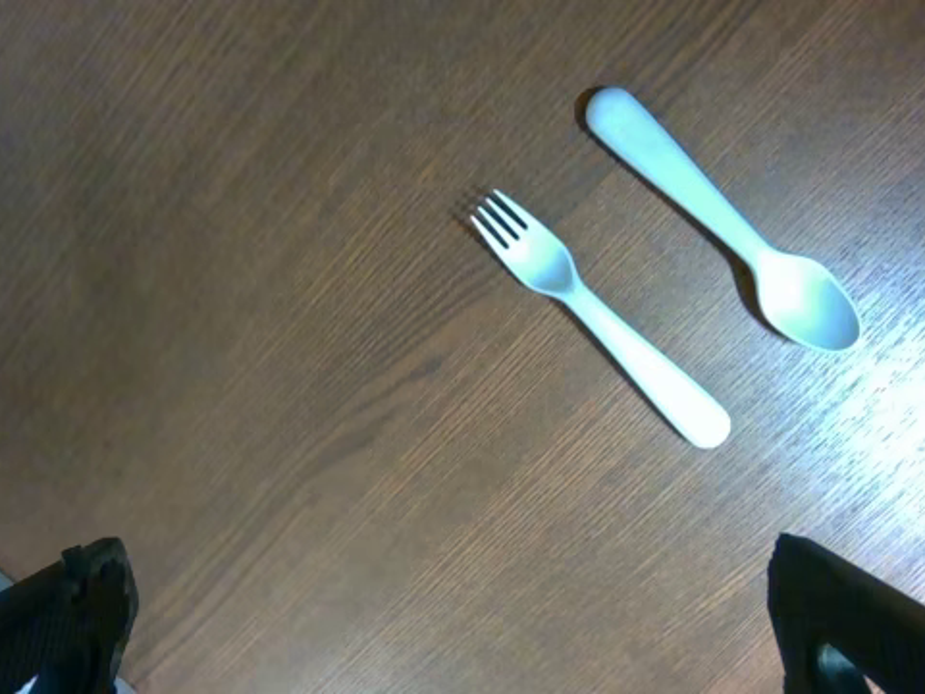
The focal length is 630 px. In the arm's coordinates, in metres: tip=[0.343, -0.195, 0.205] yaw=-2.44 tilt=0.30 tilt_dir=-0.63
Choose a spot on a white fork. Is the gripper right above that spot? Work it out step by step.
White fork: at (532, 253)
Spot straight below the gripper: (470, 356)
Error right in the picture: about 0.029 m
Error up in the picture: about 0.049 m
Picture right, in the arm's axes = (cos(yaw), sin(yaw)) = (cos(-2.44), sin(-2.44)) = (-0.764, -0.645)
Picture up, in the arm's axes = (-sin(yaw), cos(yaw)) = (0.645, -0.764)
Move = error right * picture right + error up * picture up = 0.029 * (-0.764, -0.645) + 0.049 * (0.645, -0.764) = (0.009, -0.056) m
Target = tip + move = (0.343, -0.195) + (0.009, -0.056) = (0.352, -0.251) m
Distance to move = sqrt(0.009^2 + (-0.056)^2) = 0.057 m
Lined up (within 0.02 m)? 0.057 >= 0.02, so no
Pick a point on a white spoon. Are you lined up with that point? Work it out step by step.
White spoon: at (808, 307)
Spot straight below the gripper: (470, 356)
Error right in the picture: about 0.155 m
Error up in the picture: about 0.026 m
Picture right, in the arm's axes = (cos(yaw), sin(yaw)) = (cos(-2.44), sin(-2.44)) = (-0.764, -0.645)
Picture up, in the arm's axes = (-sin(yaw), cos(yaw)) = (0.645, -0.764)
Move = error right * picture right + error up * picture up = 0.155 * (-0.764, -0.645) + 0.026 * (0.645, -0.764) = (-0.102, -0.120) m
Target = tip + move = (0.343, -0.195) + (-0.102, -0.120) = (0.241, -0.315) m
Distance to move = sqrt((-0.102)^2 + (-0.120)^2) = 0.157 m
Lined up (within 0.02 m)? 0.157 >= 0.02, so no
